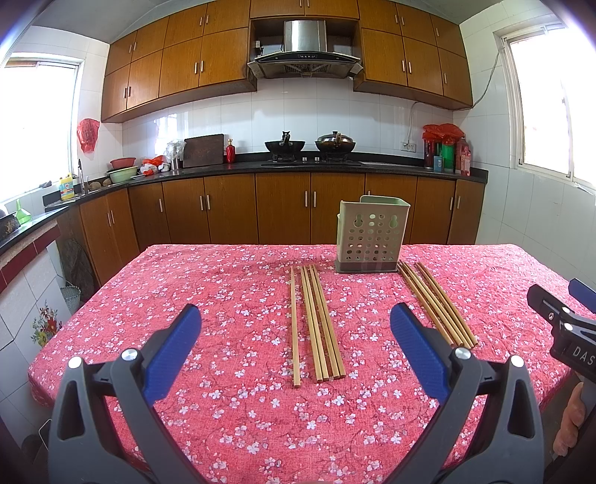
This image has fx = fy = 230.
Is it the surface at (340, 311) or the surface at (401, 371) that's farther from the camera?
The surface at (340, 311)
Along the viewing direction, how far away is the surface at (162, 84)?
Around 139.6 cm
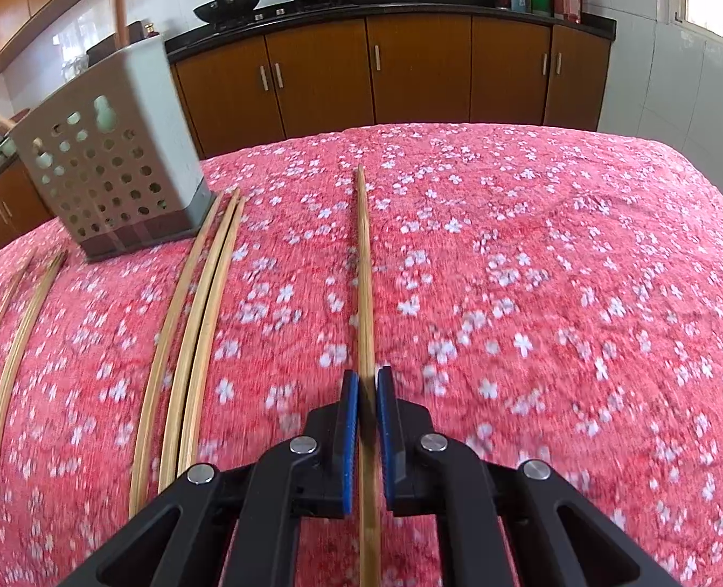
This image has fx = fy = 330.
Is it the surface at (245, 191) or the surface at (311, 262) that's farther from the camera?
The surface at (245, 191)
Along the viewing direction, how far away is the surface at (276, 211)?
Around 22.4 cm
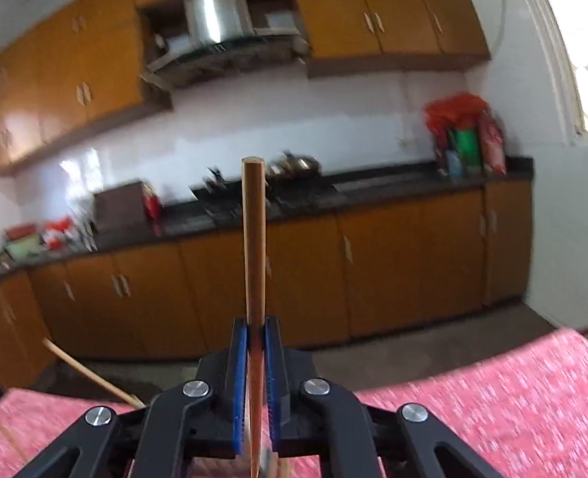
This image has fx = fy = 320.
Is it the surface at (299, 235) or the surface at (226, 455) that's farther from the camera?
The surface at (299, 235)
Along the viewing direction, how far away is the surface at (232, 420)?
Around 6.8 cm
